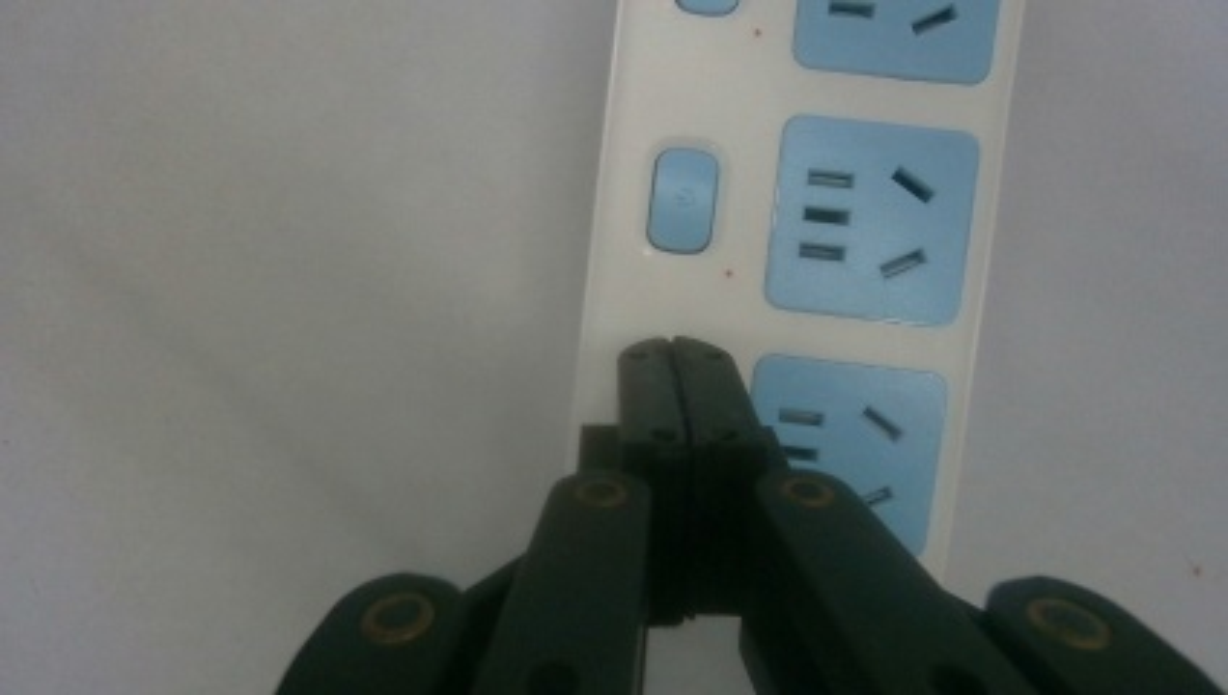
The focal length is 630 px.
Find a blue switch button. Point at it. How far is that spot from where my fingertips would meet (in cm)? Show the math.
Where the fingertips would meet: at (662, 384), depth: about 11.2 cm
Blue switch button: at (682, 201), depth: about 11.2 cm
Forward = object depth - fingertip depth = 11.2 - 11.2 = 0.0 cm
Right of the fingertips: about 0.3 cm
Down from the fingertips: about -3.2 cm
Straight-line distance = sqrt(forward^2 + right^2 + down^2) = sqrt(0.0^2 + 0.3^2 + (-3.2)^2) = 3.2 cm
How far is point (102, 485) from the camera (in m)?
0.15
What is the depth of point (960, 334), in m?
0.11
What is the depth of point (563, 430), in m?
0.14
